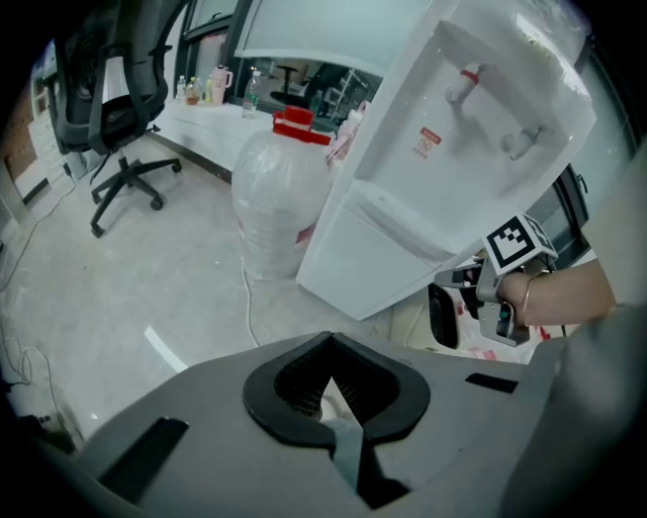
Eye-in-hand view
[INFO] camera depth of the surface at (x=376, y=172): 9.4 inches
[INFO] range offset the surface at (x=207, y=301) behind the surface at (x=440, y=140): 10.2 inches
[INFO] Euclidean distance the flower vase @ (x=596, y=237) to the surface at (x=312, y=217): Can't see any flower vase
